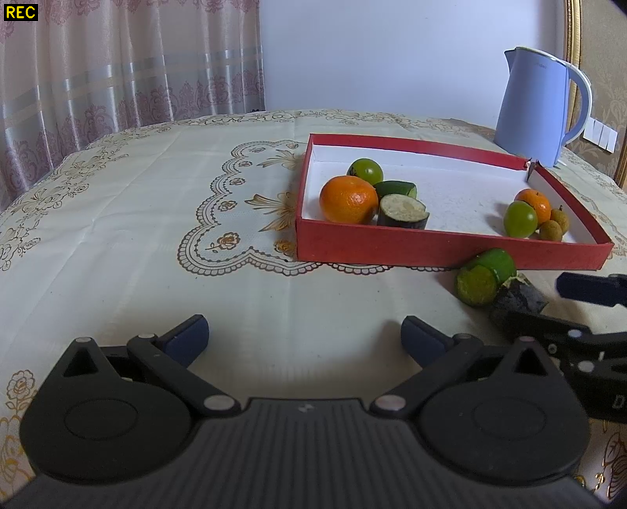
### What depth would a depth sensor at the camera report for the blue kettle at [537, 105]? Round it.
Relative to the camera, the blue kettle at [537, 105] sits at a depth of 0.36 m.

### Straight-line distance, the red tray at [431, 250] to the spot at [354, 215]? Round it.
distance from the red tray at [431, 250] to the spot at [354, 215] is roughly 0.06 m

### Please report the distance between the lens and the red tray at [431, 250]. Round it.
Relative to the camera, the red tray at [431, 250] sits at a depth of 0.18 m.

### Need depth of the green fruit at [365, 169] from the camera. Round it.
The camera sees the green fruit at [365, 169] at a depth of 0.24 m.

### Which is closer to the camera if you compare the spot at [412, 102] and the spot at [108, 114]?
Looking at the spot at [412, 102] and the spot at [108, 114], the camera sits closer to the spot at [108, 114].

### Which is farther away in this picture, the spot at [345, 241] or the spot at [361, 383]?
Between the spot at [345, 241] and the spot at [361, 383], the one lying at greater depth is the spot at [345, 241].

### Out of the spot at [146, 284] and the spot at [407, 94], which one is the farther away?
Of the spot at [146, 284] and the spot at [407, 94], the one farther from the camera is the spot at [407, 94].

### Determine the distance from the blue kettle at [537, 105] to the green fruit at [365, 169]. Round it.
A string stretched from the blue kettle at [537, 105] to the green fruit at [365, 169] would measure 0.43 m.

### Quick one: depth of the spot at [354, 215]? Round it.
From the lens, the spot at [354, 215] is about 0.21 m away.

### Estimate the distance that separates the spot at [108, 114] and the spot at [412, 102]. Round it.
The spot at [108, 114] and the spot at [412, 102] sit about 1.03 m from each other.

